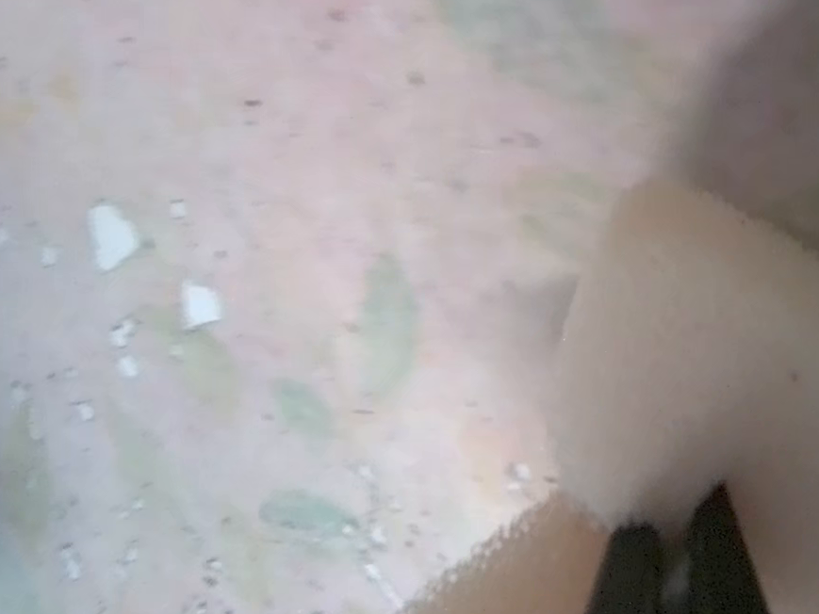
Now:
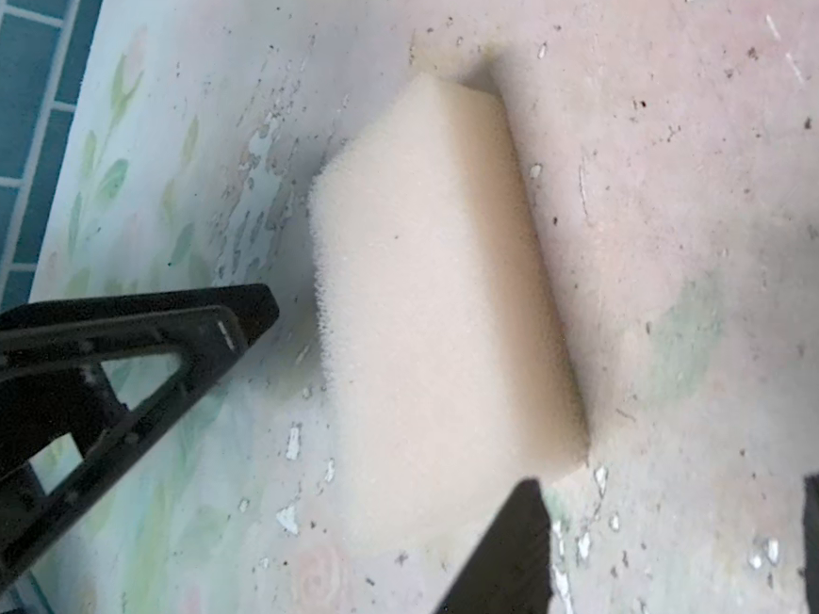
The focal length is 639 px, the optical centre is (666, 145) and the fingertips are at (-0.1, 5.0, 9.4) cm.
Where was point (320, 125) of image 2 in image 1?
out of view
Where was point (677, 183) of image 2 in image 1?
[320, 177]
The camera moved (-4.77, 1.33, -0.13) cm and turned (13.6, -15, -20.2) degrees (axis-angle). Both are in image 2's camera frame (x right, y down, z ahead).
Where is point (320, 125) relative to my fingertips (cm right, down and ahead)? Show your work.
In image 1: out of view, so can't triangulate
Depth ≈ 27.4 cm
Right of the camera = (x - centre x) * depth / focal length = (320 - 666) * 27.4 / 639 = -14.8 cm
Down from the camera = (y - centre y) * depth / focal length = (125 - 145) * 27.4 / 639 = -0.9 cm
Offset = (right, down, depth) - fingertips = (-14.8, -0.9, 27.4) - (-0.1, 5.0, 9.4) = (-14.7, -5.9, 18.0) cm
Would the fingertips close on that exact spot? no
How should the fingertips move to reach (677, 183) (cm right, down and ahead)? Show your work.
In image 1: (320, 177)
Lens distortion: small
Corrected for the turn = (320, 177) rotated by (-13.6, 15, 20.2) degrees = (491, 234)
Shift in x = 491 - 677 = -186 px
Pixels from centre = 491 - 666 = -175 px
Depth = (focal length * move right - pixels from centre * move ahead) / shift = (639 * (-4.77) - (-175) * (-0.13)) / (-186) = (-3048.03 - 22.75) / (-186) = -3070.78 / (-186) = 16.5 cm
Right of the camera = (x - centre x) * depth / focal length = (677 - 666) * 16.5 / 639 = 0.3 cm
Down from the camera = (y - centre y) * depth / focal length = (183 - 145) * 16.5 / 639 = 1.0 cm
Offset = (right, down, depth) - fingertips = (0.3, 1.0, 16.5) - (-0.1, 5.0, 9.4) = (0.4, -4.0, 7.1) cm
Would the fingertips close on that exact spot? no
